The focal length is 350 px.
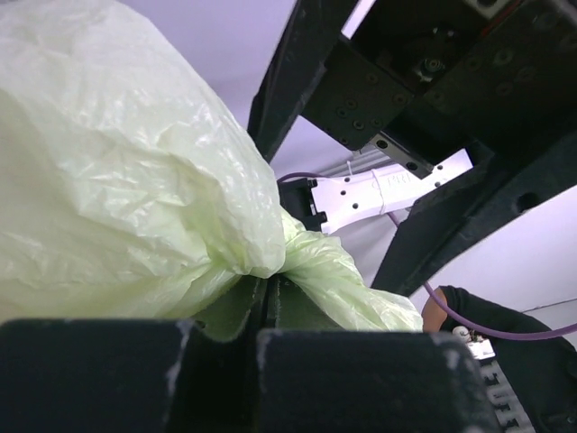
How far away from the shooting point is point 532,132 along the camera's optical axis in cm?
12.8

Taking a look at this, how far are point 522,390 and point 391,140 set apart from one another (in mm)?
1025

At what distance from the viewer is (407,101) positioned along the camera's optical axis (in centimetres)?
14.7

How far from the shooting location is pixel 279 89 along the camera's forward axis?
0.406 ft

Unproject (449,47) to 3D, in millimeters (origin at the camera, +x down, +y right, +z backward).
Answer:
(-64, 60, -130)

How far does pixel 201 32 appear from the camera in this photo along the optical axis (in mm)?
542

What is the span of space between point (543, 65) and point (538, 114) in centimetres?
1.9

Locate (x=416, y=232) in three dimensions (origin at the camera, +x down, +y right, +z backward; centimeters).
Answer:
(0.6, 5.8, -15.9)

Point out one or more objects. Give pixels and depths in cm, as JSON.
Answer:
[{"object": "bag", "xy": [297, 257], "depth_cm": 11.7}]

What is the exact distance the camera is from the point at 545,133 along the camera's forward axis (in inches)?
4.78

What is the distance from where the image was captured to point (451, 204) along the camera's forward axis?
0.147 meters

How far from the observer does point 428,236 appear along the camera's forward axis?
0.485 feet

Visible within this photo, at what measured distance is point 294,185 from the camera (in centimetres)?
44.1

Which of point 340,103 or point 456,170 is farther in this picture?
point 456,170

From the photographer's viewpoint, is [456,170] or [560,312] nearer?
[456,170]

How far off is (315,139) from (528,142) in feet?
2.059

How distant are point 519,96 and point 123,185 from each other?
0.133m
